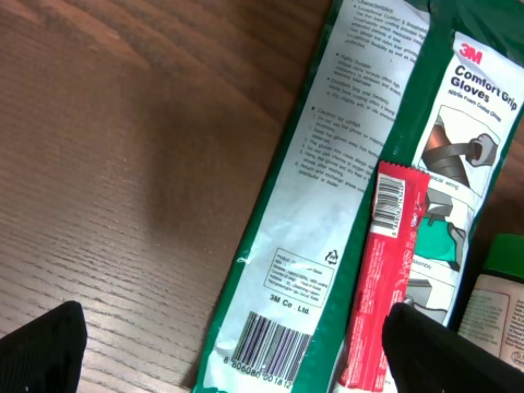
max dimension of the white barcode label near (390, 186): 31 mm
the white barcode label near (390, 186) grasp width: 15 mm
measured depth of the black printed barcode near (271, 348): 191 mm
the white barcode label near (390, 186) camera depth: 195 mm
